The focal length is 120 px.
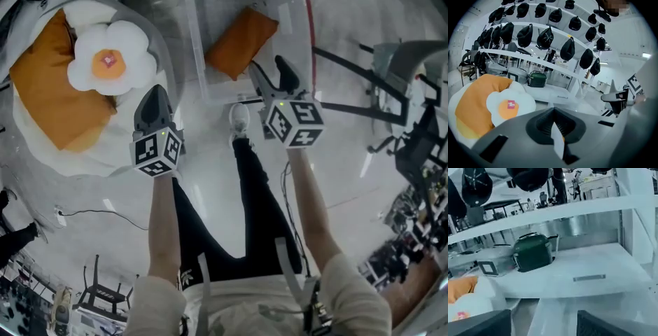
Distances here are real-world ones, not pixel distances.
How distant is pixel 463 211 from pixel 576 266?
807mm

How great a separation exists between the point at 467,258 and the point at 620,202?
147.5cm

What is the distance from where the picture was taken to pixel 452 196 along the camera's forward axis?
440 mm

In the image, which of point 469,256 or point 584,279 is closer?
point 584,279

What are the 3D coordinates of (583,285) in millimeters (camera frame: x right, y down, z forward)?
(162, 178, 613)

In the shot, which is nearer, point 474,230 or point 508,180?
point 474,230

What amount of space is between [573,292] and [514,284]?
0.427 m

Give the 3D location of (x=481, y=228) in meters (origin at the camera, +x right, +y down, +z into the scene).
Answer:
(-0.384, -0.126, 0.562)

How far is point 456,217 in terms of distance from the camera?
0.521m

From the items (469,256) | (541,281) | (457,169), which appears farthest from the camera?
(469,256)

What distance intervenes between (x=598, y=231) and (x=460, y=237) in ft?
3.676

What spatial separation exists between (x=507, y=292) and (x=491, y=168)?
2.818 feet

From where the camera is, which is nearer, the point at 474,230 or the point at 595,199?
the point at 595,199

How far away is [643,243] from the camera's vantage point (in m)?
0.866

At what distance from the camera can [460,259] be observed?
109.7cm

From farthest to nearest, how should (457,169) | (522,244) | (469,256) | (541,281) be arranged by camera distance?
(469,256)
(522,244)
(541,281)
(457,169)

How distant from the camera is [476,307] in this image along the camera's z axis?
36.9cm

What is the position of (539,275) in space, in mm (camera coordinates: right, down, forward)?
(-100, 170, 848)

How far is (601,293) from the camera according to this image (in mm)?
571

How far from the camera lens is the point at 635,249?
2.928 ft

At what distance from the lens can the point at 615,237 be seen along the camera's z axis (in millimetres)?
1059

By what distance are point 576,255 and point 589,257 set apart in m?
0.124

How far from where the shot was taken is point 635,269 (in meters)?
0.615
